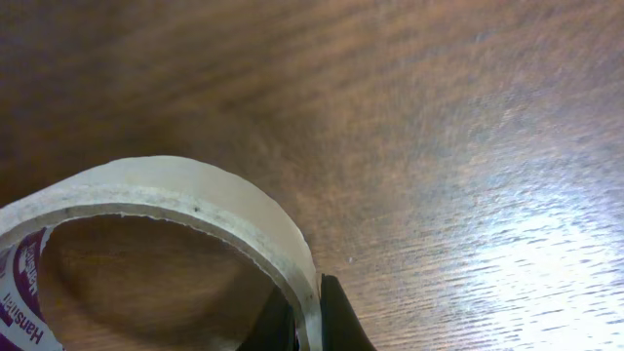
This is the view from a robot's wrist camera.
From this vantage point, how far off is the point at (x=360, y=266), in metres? Roughly 0.11 m from the viewpoint.
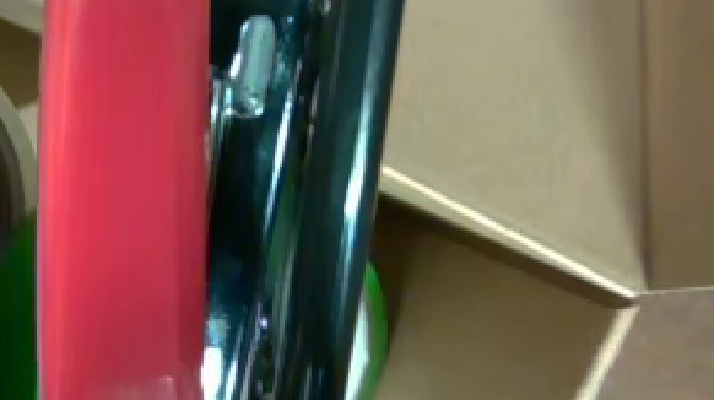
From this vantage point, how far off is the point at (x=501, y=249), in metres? Roughly 0.18 m from the viewpoint.
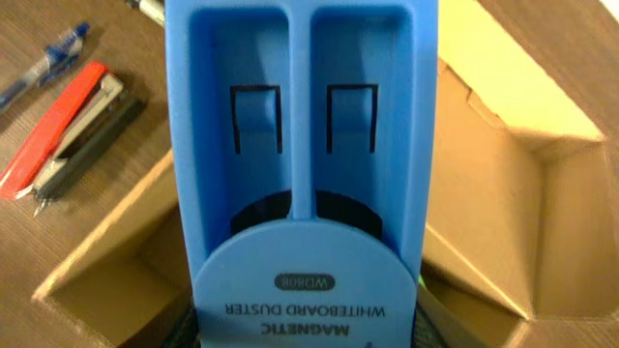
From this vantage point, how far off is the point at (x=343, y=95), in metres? Roughly 0.07 m from the viewpoint.
